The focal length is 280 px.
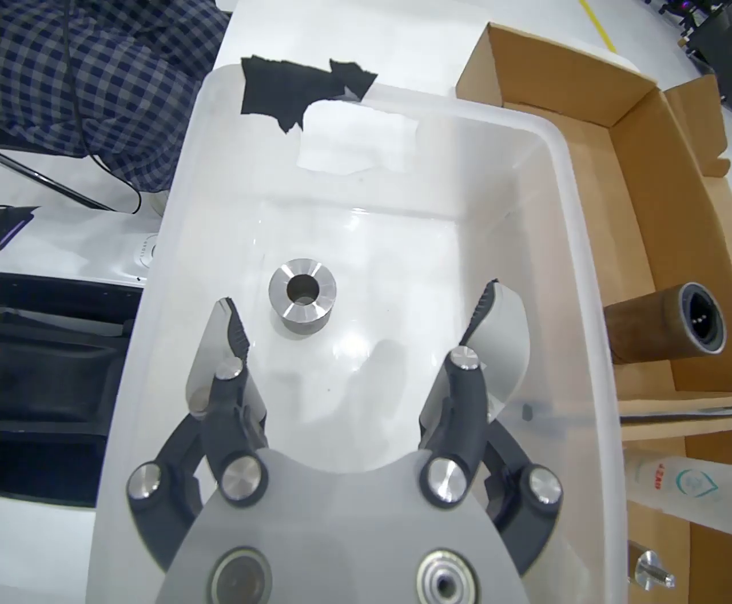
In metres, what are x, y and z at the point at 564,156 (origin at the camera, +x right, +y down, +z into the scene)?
(0.119, -0.077, 0.146)

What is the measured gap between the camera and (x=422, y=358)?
0.204 m

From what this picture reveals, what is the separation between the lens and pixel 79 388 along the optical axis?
1.391ft

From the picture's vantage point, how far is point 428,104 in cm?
14.3

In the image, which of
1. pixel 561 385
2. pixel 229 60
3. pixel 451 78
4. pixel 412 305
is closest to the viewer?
pixel 561 385

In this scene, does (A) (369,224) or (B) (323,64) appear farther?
(B) (323,64)

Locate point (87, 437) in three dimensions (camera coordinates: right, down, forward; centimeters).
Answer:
(-45.3, 24.7, 42.9)

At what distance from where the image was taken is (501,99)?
0.649ft

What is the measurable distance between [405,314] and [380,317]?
0.065 feet

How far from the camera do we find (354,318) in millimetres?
205

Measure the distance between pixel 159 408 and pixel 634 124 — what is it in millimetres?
488

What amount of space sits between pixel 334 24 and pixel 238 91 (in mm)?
262

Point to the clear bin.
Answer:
(577, 241)

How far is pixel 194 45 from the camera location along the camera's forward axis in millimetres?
382

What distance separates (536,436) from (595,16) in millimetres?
3088

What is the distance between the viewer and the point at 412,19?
318mm

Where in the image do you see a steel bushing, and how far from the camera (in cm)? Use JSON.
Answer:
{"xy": [302, 294], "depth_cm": 16.5}

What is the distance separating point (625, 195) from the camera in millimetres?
276

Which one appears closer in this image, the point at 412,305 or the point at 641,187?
the point at 412,305
